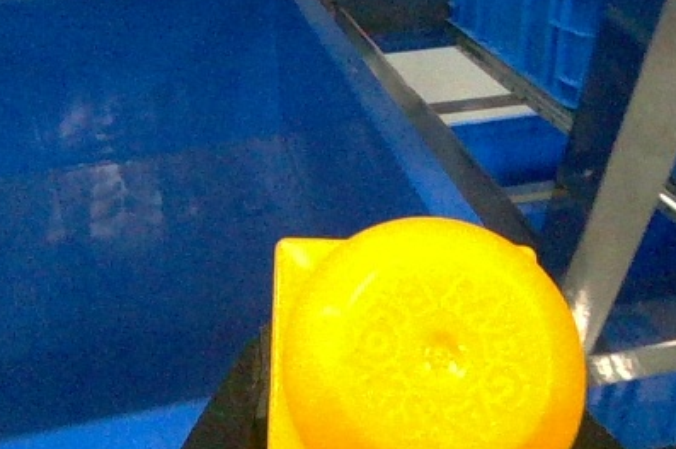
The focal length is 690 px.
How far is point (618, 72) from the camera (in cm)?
30.7
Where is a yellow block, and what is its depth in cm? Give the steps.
Pixel: (429, 381)
Endpoints: (270, 407), (578, 421)
Apparent size = √((578 − 270)² + (421 − 407)²) = 308 px
Real size ≈ 3.0 cm
Distance from the camera = focal length × real size / apparent size = 690 × 3.0 / 308 = 6.7 cm
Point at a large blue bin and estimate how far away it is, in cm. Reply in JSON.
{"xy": [29, 196], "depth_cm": 62.1}
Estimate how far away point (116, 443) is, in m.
0.199
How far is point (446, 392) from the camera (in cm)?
6.3
